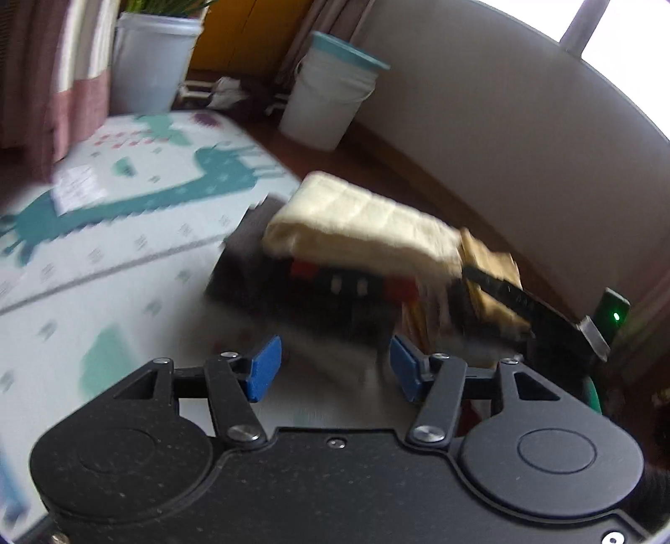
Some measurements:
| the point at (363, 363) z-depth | 52.6 centimeters |
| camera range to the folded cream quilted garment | 38.4 centimeters |
